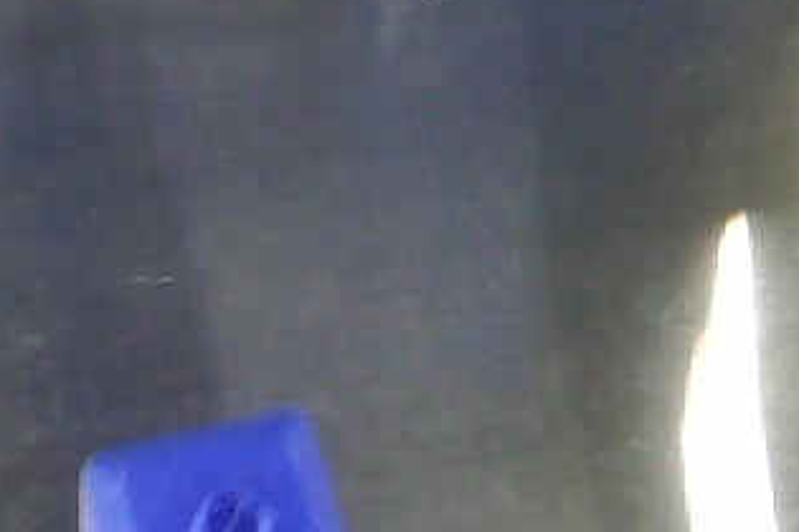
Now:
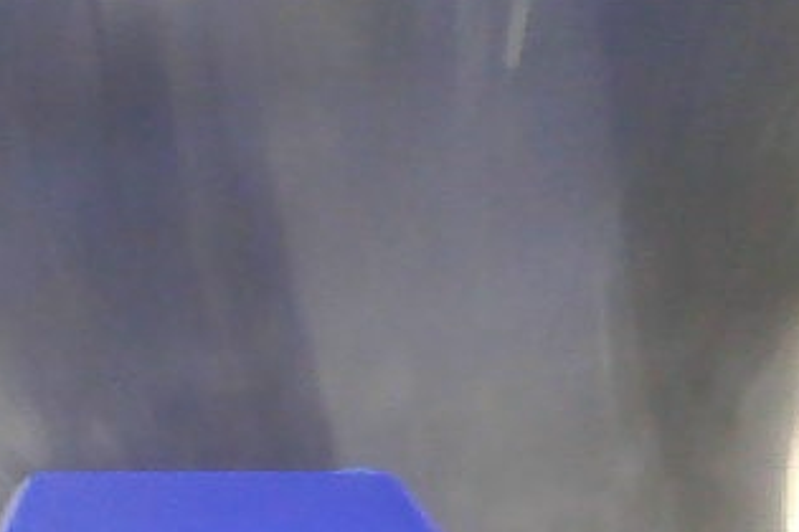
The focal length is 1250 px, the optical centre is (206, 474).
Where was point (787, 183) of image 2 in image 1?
[696, 123]
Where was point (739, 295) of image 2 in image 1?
[652, 224]
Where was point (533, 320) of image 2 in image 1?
[455, 242]
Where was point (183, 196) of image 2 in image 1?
[110, 115]
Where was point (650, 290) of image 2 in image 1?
[567, 217]
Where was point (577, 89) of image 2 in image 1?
[495, 31]
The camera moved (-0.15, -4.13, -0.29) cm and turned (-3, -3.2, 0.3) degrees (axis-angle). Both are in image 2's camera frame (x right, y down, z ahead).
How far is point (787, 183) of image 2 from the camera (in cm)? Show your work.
In image 1: (696, 123)
Lens distortion: small
With the camera's turn undone = (696, 123) rotated by (3, 3.2, -0.3) degrees = (785, 39)
Parallax in y = 39 - 183 = -144 px
Pixels from centre = 39 - 474 = -435 px
Depth = (focal length * move down - pixels from centre * move ahead) / parallax = (1250 * (-4.13) - (-435) * (-0.29)) / (-144) = (-5162.5 - 126.15) / (-144) = -5288.65 / (-144) = 36.7 cm
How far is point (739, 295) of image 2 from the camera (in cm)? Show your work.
In image 1: (652, 224)
Lens distortion: small
With the camera's turn undone = (652, 224) rotated by (3, 3.2, -0.3) degrees = (737, 146)
Parallax in y = 146 - 295 = -149 px
Pixels from centre = 146 - 474 = -328 px
Depth = (focal length * move down - pixels from centre * move ahead) / parallax = (1250 * (-4.13) - (-328) * (-0.29)) / (-149) = (-5162.5 - 95.12) / (-149) = -5257.62 / (-149) = 35.3 cm
